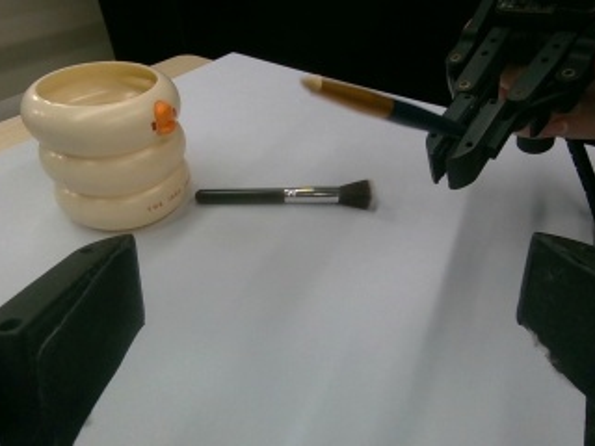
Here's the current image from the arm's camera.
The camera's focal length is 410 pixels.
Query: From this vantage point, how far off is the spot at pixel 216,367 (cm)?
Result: Around 22.6 centimetres
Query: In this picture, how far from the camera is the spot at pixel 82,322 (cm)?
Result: Around 6.7 centimetres
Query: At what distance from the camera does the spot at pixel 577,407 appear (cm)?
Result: Around 22.3 centimetres
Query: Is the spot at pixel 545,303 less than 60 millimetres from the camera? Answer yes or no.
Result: No
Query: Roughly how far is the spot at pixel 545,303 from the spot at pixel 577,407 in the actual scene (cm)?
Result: Around 19.5 centimetres
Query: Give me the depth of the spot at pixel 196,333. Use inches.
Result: Around 9.5 inches
